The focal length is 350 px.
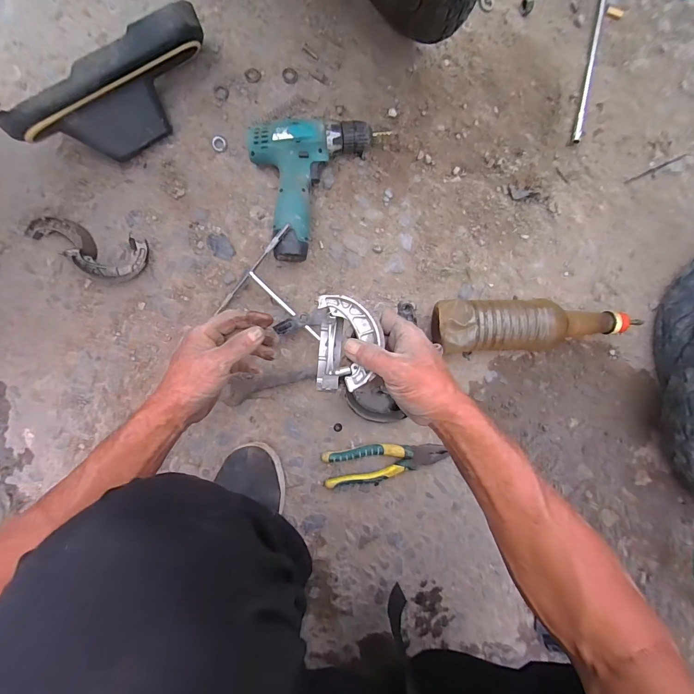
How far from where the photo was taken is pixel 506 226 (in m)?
0.568

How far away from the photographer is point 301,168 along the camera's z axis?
51.7 centimetres

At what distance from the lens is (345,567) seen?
1.761ft

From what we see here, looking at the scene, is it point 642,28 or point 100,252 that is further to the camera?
point 642,28

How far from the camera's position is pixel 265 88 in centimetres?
55.5

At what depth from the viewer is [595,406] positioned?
555mm

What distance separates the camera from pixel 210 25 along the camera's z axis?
562 mm

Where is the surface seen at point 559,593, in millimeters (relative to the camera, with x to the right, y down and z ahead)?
(175, 203, 293)

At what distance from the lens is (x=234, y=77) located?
0.554 m

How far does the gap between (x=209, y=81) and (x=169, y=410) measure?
1.708ft

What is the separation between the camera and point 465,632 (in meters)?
0.545

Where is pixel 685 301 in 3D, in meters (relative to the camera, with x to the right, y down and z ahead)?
(0.501, -0.067, 0.524)

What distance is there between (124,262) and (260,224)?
213 mm

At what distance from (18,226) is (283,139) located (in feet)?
1.374

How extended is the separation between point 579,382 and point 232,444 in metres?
0.551

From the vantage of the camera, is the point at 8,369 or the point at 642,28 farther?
the point at 642,28

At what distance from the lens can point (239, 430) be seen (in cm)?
53.6

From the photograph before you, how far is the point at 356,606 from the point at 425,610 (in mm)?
106

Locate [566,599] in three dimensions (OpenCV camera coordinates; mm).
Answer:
(178, 205, 288)

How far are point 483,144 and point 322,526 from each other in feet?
2.157
